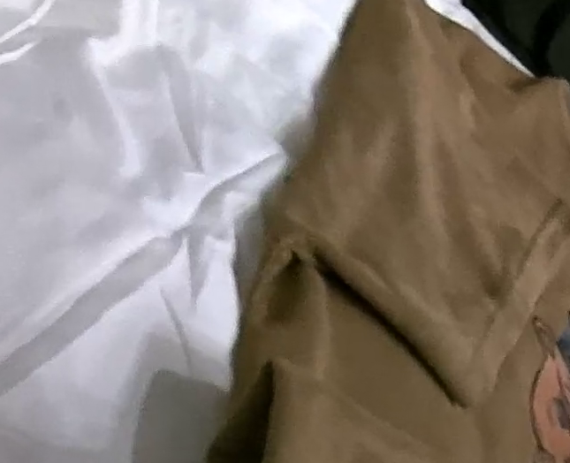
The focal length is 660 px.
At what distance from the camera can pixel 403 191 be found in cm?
30.5

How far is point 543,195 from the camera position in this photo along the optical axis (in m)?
0.384

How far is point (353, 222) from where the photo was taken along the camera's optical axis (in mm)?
276

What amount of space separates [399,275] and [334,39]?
0.138 metres

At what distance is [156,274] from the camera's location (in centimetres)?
21.6

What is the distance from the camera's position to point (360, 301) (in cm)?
26.1

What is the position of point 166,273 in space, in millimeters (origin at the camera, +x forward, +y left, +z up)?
(218, 40, -14)

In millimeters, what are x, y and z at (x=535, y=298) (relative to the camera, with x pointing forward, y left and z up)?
(329, -132, -31)

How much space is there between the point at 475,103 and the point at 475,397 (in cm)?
19.5

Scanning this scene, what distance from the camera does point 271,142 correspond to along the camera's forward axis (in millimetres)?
288

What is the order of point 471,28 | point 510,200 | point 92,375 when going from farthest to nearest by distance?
point 471,28 → point 510,200 → point 92,375

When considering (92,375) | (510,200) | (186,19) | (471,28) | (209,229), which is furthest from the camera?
(471,28)

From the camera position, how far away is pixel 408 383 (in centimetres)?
25.5

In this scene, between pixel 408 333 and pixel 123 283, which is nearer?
pixel 123 283

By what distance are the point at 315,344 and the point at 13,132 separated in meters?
0.133

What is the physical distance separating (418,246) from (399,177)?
0.035m

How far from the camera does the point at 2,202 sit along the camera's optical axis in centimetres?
20.1

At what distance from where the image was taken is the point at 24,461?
0.162 metres

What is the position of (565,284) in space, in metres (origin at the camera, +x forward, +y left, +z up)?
(0.362, -0.165, -0.025)

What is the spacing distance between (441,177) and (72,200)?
19.1cm

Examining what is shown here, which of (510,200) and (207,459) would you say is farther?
(510,200)

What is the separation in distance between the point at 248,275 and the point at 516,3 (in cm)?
36.3
